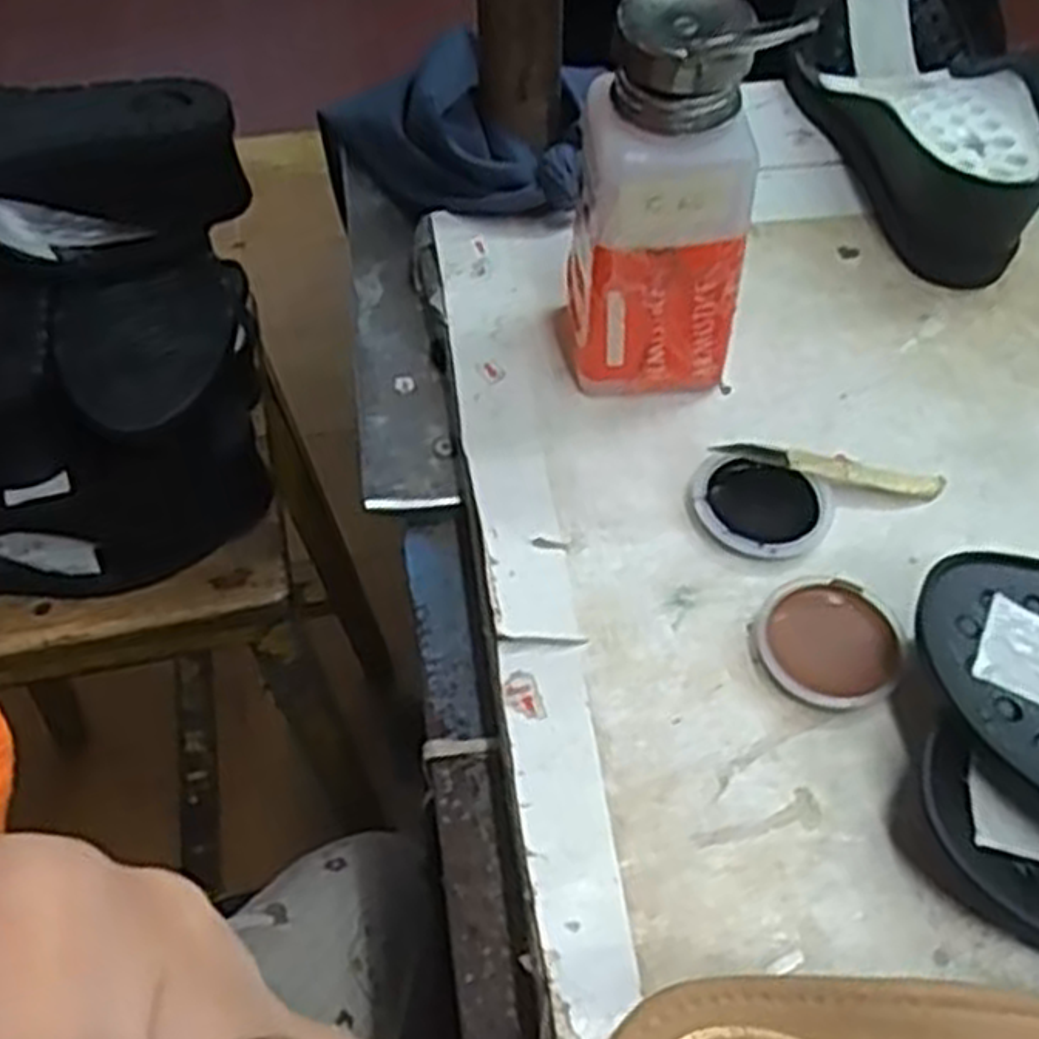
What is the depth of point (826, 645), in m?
0.350
